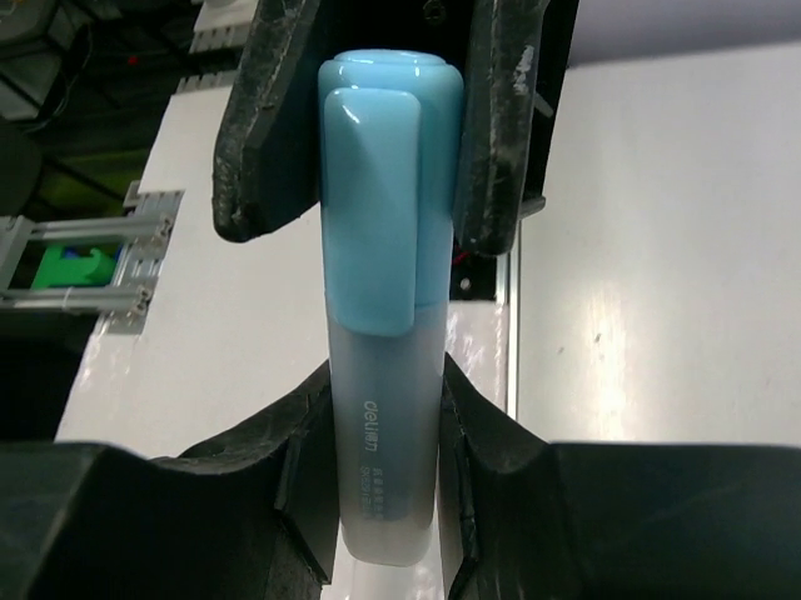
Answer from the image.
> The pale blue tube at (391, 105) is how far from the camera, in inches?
2.9
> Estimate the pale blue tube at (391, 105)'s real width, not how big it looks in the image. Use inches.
0.9
